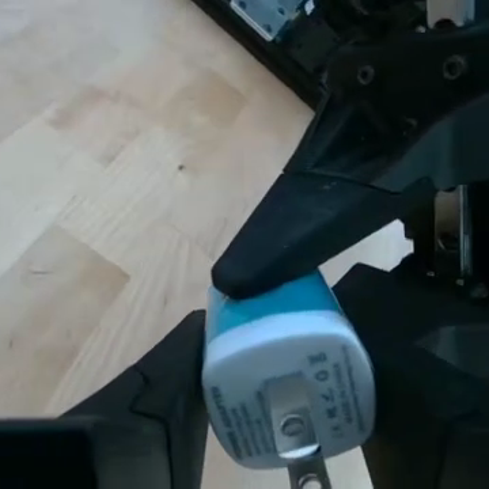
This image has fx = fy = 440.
width of the small blue-and-white charger plug @ (287, 367) (mm): 29
the small blue-and-white charger plug @ (287, 367) depth estimate (mm): 75
